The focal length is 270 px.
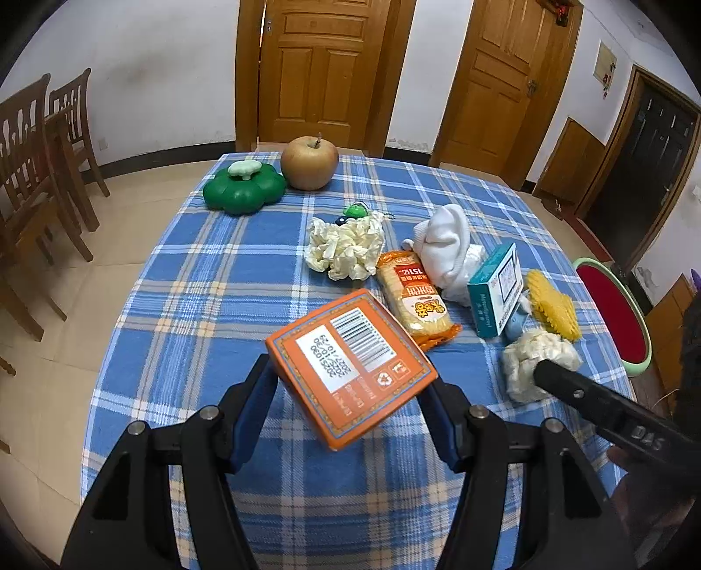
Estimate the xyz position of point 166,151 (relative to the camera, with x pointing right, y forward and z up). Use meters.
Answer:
(-1.255, 1.369, 0.954)

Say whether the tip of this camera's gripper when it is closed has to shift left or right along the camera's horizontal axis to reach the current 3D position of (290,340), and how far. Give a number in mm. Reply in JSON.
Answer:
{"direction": "left", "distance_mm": 20}

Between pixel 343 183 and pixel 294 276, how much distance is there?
17.7 cm

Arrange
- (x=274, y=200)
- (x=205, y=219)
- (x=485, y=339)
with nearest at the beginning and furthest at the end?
(x=485, y=339)
(x=205, y=219)
(x=274, y=200)

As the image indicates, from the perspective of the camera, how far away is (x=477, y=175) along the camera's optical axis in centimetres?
191.9

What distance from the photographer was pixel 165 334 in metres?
0.163

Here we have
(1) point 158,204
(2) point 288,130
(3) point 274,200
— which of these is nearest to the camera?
(3) point 274,200

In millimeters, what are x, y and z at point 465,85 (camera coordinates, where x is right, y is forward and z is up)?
(785, 1281, 1363)

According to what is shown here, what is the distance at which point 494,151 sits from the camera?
1880 millimetres

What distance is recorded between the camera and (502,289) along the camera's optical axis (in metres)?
0.195

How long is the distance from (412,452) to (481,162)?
8.066ft

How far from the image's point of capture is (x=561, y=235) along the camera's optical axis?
160.9cm

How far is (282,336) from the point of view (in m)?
0.094

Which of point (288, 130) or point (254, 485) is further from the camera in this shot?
point (288, 130)

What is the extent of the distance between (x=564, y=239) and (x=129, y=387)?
7.817 feet

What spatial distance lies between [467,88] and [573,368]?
214.4 cm

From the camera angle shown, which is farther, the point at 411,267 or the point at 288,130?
the point at 288,130

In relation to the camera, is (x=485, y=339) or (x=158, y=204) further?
(x=158, y=204)

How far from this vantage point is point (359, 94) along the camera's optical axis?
148.7cm

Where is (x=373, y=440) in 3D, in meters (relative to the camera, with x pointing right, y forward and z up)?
(0.015, 0.142, -0.089)

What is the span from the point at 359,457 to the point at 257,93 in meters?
2.034

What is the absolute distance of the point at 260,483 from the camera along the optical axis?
0.378ft

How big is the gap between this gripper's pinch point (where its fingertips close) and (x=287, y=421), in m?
0.057

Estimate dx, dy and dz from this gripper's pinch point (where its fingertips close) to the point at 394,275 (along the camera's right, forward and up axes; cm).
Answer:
(3.7, 7.8, 4.6)

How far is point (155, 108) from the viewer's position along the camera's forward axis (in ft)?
3.624

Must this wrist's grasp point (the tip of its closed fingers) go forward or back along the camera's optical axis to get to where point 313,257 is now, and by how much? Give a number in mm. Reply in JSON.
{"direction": "forward", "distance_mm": 80}

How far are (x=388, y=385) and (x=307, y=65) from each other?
1970 millimetres
